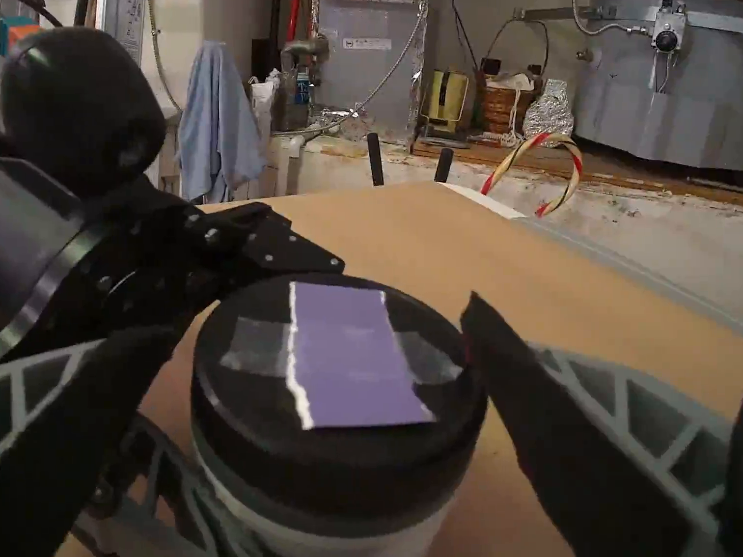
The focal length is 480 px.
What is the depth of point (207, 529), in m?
0.10
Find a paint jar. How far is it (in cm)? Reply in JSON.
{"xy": [352, 502], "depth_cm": 9.1}
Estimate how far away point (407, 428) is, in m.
0.10
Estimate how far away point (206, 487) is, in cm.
10.7
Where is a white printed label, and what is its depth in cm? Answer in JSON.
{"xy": [347, 42], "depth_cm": 146.8}
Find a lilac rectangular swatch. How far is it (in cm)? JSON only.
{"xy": [347, 377], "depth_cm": 10.7}
